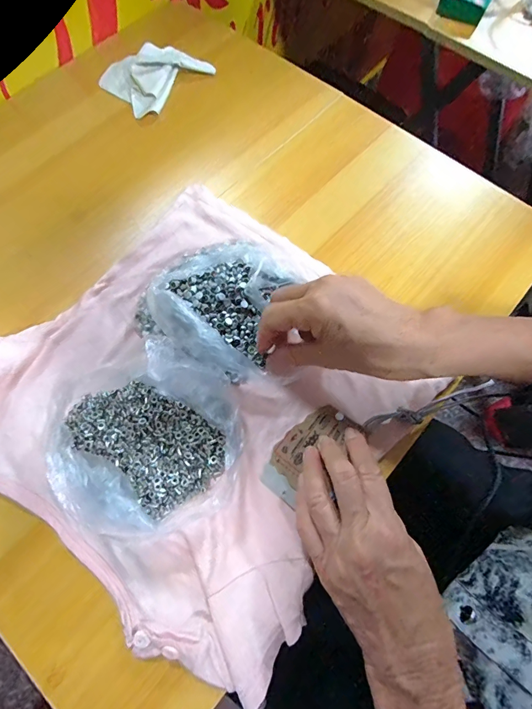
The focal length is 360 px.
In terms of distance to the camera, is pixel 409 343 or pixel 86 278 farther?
pixel 86 278

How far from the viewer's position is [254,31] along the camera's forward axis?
0.632 meters

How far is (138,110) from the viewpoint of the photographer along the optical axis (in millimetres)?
429

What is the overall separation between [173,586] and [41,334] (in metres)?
0.237

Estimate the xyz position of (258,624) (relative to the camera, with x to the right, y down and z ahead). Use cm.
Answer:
(-0.5, 19.2, 25.7)

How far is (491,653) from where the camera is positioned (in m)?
0.233

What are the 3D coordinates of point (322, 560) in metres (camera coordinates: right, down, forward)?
(0.037, 0.137, 0.240)

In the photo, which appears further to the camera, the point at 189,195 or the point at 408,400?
the point at 189,195

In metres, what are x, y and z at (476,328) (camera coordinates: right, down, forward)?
(0.141, -0.018, 0.243)

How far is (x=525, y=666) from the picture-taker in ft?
0.714

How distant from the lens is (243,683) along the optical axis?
242 millimetres

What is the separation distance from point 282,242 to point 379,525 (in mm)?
263

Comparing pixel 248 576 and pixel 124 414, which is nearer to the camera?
pixel 248 576

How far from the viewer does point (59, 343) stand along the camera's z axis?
322 millimetres

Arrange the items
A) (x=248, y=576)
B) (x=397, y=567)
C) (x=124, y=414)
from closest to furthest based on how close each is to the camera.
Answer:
(x=397, y=567) < (x=248, y=576) < (x=124, y=414)

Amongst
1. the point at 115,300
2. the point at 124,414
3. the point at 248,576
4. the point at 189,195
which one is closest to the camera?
the point at 248,576

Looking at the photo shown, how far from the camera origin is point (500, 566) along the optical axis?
0.273 metres

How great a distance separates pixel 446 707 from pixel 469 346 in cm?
20.6

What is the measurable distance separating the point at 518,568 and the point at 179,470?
0.258m

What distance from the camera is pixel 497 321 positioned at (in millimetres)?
250

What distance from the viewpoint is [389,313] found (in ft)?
0.826

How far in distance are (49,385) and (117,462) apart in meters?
0.097

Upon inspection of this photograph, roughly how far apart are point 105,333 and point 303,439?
0.658ft
